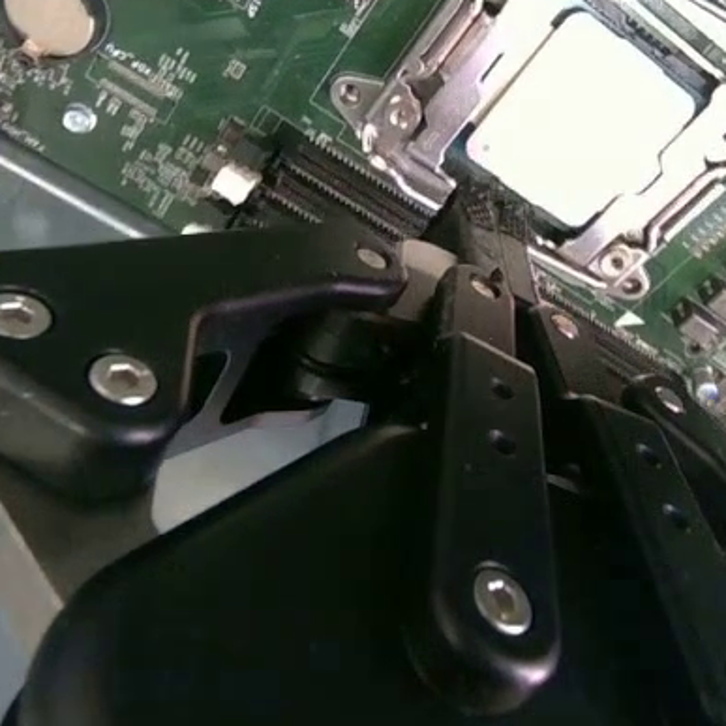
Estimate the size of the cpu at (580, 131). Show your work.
True size ≈ 4.3 cm
Edge pixels: (526, 198), (644, 54)
Apparent size = √((644 − 526)² + (198 − 54)²) = 186 px
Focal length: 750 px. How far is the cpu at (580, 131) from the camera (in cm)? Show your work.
Depth = focal length × true size ÷ apparent size = 750 × 4.3 ÷ 186 = 17.3 cm
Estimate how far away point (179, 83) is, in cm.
18.1
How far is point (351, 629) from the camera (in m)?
0.062
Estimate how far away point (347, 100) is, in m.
0.182
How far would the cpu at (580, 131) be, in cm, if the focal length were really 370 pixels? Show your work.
Depth = focal length × true size ÷ apparent size = 370 × 4.3 ÷ 186 = 8.6 cm
